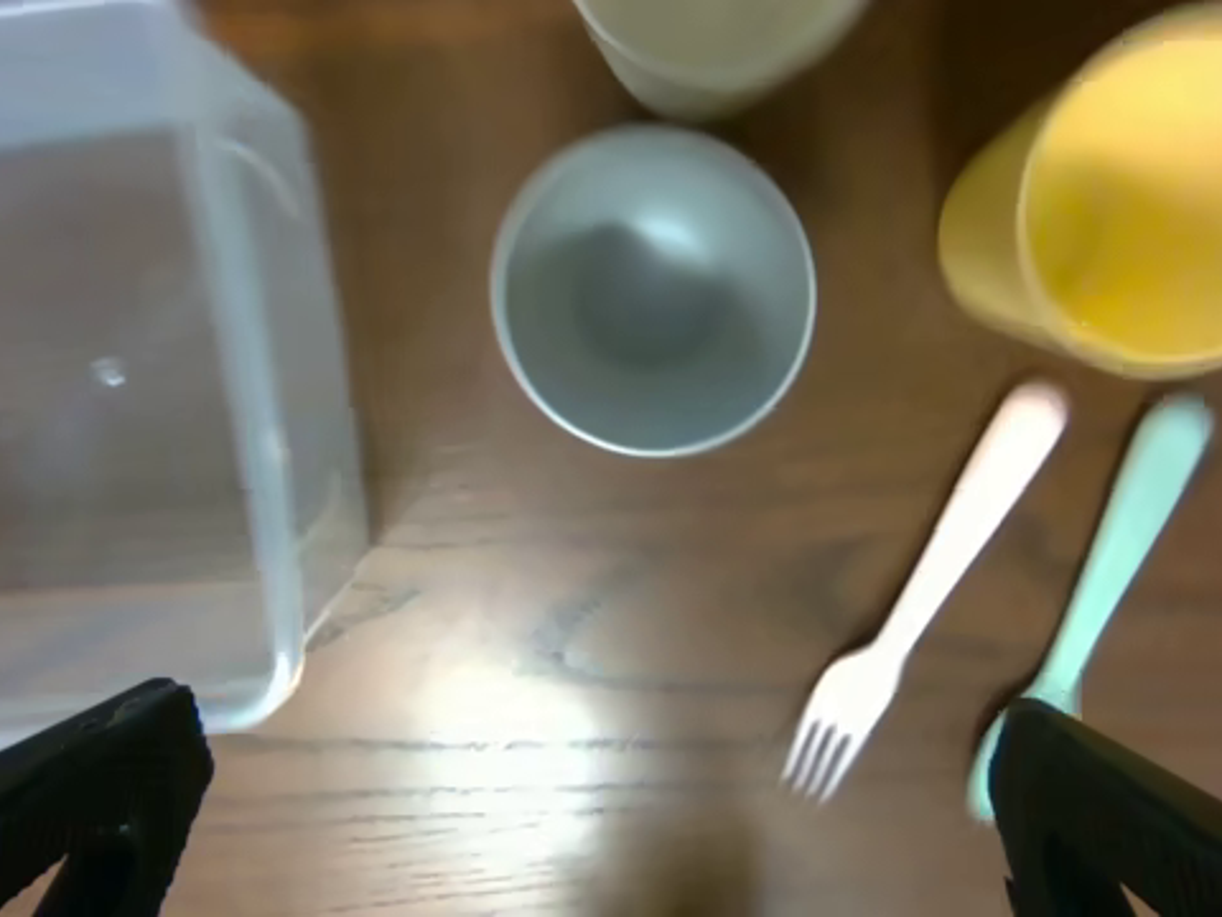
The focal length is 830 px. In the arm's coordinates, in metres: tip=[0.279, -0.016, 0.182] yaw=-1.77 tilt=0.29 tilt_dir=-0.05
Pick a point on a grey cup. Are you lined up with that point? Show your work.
Grey cup: pixel (653, 289)
Going straight down, the gripper lands at: (613, 478)
Gap right in the image ~ 0.012 m
Gap up in the image ~ 0.065 m
Image right, in the arm's axes = (cos(yaw), sin(yaw)) = (cos(-1.77), sin(-1.77)) = (-0.198, -0.980)
Image up, in the arm's axes = (-sin(yaw), cos(yaw)) = (0.980, -0.198)
Move = gap right * image right + gap up * image up = 0.012 * (-0.198, -0.980) + 0.065 * (0.980, -0.198) = (0.061, -0.025) m
Target = tip + move = (0.279, -0.016) + (0.061, -0.025) = (0.340, -0.041) m
Length of the move = sqrt(0.061**2 + (-0.025)**2) = 0.066 m
Lined up (within 0.02 m)? 0.066 >= 0.02, so no
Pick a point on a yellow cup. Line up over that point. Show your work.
Yellow cup: pixel (1157, 189)
Going straight down, the gripper lands at: (613, 478)
Gap right in the image ~ 0.154 m
Gap up in the image ~ 0.092 m
Image right, in the arm's axes = (cos(yaw), sin(yaw)) = (cos(-1.77), sin(-1.77)) = (-0.198, -0.980)
Image up, in the arm's axes = (-sin(yaw), cos(yaw)) = (0.980, -0.198)
Move = gap right * image right + gap up * image up = 0.154 * (-0.198, -0.980) + 0.092 * (0.980, -0.198) = (0.060, -0.169) m
Target = tip + move = (0.279, -0.016) + (0.060, -0.169) = (0.339, -0.185) m
Length of the move = sqrt(0.060**2 + (-0.169)**2) = 0.179 m
Already lined up (within 0.02 m)? 0.179 >= 0.02, so no
